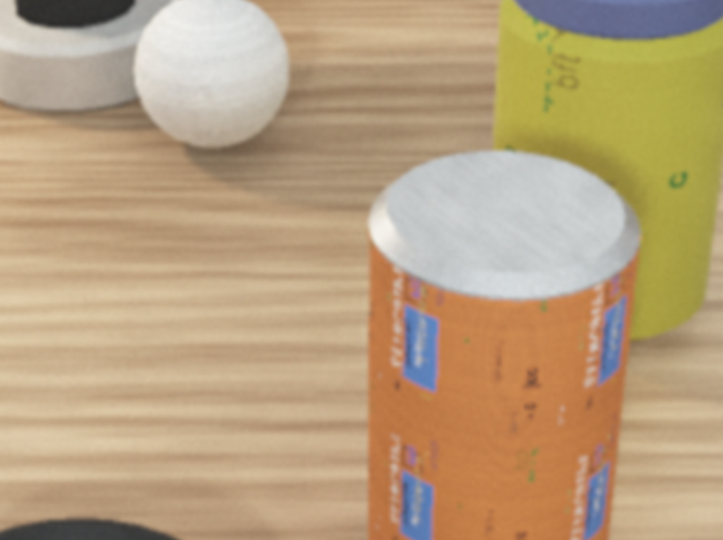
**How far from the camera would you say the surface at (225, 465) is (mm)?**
484

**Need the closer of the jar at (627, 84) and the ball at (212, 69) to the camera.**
jar

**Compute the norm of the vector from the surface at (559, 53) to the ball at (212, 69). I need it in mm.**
182

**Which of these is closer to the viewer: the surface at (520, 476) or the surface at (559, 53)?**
surface at (520, 476)

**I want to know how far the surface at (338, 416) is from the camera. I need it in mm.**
505

